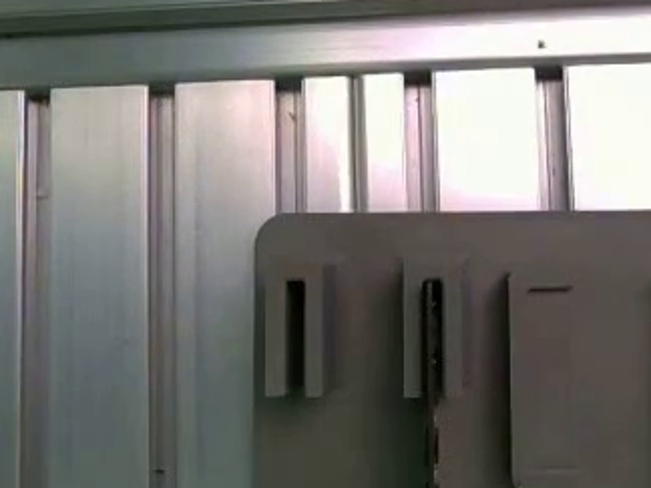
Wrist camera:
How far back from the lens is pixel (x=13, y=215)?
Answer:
The camera is 24.6 centimetres from pixel (x=13, y=215).
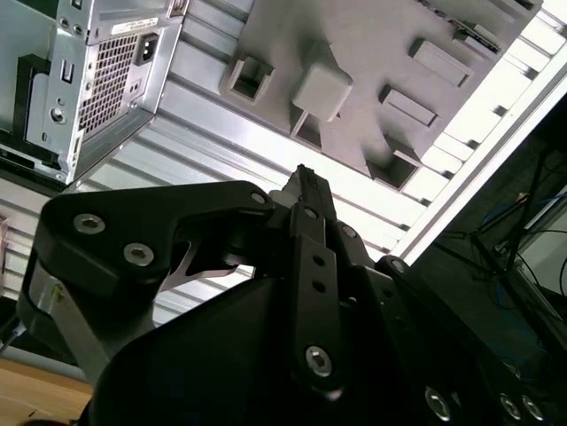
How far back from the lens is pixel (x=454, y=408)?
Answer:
The camera is 6.5 centimetres from pixel (x=454, y=408).
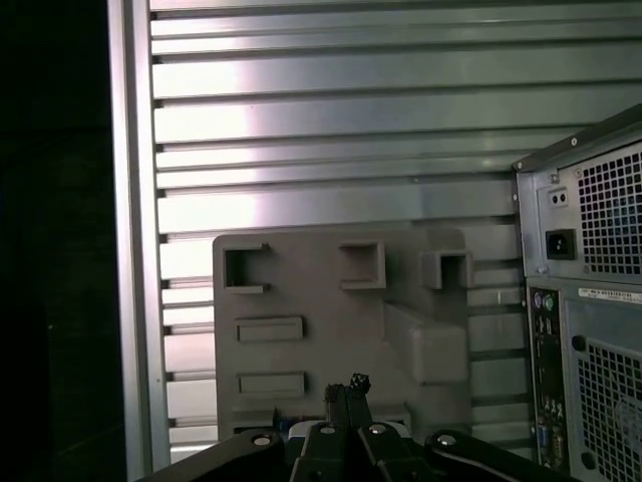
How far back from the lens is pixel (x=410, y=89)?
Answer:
The camera is 35.4 centimetres from pixel (x=410, y=89).
